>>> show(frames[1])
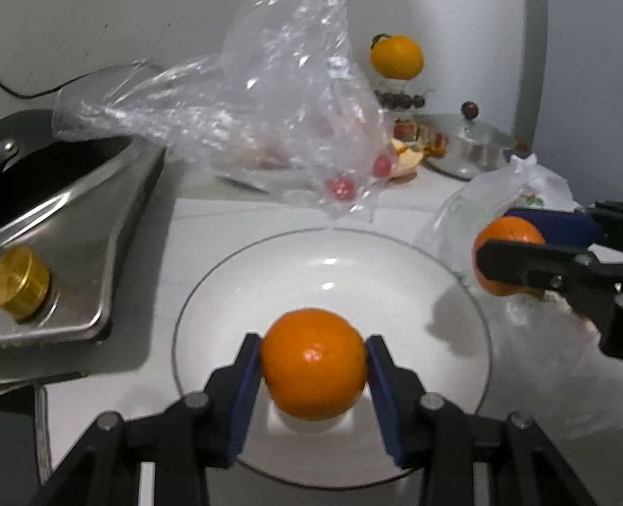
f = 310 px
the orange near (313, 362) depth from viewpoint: 97 mm
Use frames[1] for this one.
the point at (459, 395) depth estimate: 131 mm
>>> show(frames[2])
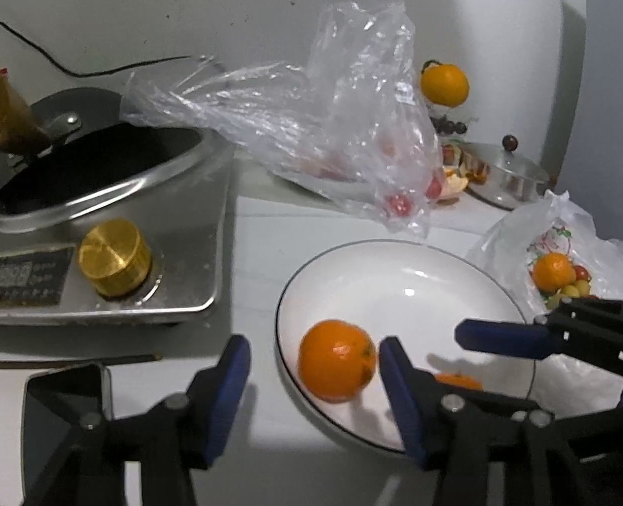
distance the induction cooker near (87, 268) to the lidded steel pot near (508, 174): 491 mm
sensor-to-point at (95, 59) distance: 375 mm
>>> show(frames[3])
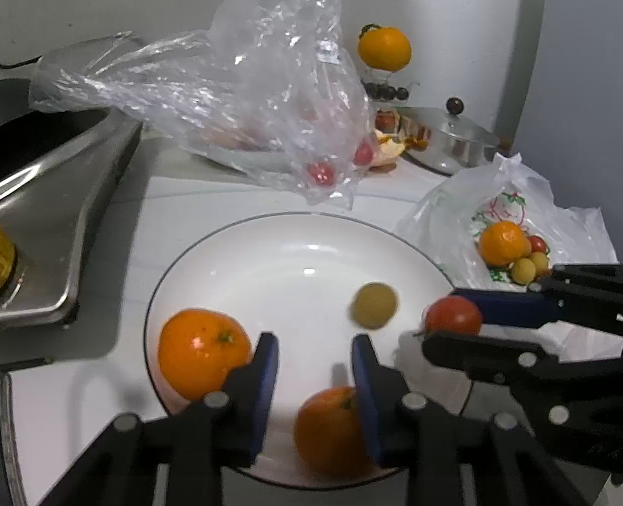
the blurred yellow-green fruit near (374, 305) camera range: 158 mm
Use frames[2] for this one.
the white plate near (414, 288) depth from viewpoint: 242 mm
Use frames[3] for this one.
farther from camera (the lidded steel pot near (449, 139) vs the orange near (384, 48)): the orange
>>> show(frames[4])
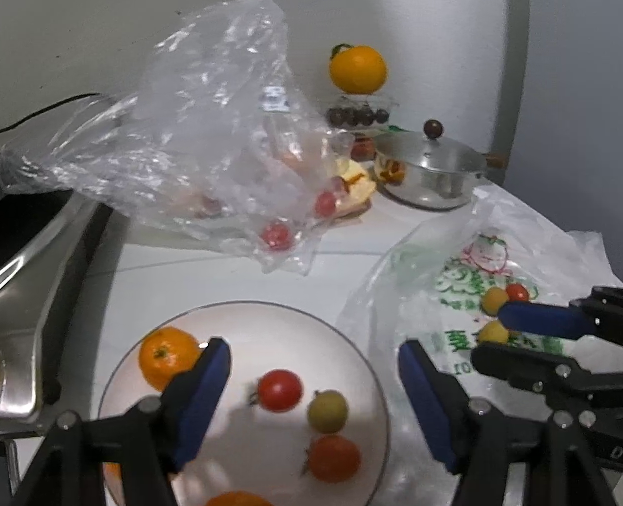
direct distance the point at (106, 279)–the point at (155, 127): 181 mm
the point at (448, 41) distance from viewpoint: 555 mm
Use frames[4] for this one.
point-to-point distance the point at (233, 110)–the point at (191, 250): 157 mm
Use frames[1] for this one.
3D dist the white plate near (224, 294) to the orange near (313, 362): 112 mm
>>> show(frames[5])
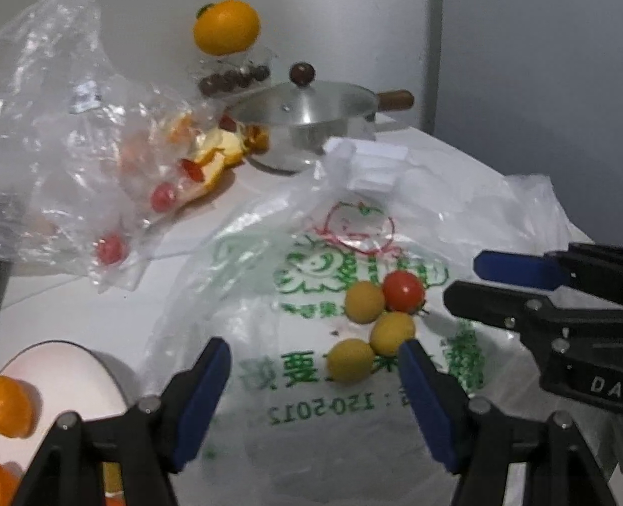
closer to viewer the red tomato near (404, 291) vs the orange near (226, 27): the red tomato
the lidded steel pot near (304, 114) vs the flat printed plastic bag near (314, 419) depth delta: 132 mm
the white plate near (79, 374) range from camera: 142 mm
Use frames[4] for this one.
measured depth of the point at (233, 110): 254 mm
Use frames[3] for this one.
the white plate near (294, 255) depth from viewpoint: 216 mm
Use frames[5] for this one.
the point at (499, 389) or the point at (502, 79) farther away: the point at (502, 79)
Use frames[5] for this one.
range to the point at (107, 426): 63 mm
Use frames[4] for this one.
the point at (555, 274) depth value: 248 mm
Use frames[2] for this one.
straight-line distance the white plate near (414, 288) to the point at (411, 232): 107 mm
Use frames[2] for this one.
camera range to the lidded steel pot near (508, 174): 376 mm
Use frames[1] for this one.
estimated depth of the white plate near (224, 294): 193 mm
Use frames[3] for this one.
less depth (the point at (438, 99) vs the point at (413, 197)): the point at (413, 197)
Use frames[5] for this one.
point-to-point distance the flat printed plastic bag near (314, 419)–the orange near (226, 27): 447 mm
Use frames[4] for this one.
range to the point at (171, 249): 325 mm
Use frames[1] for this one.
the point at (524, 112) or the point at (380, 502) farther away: the point at (524, 112)
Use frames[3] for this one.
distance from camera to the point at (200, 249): 184 mm
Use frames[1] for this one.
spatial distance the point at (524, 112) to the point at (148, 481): 1169 mm
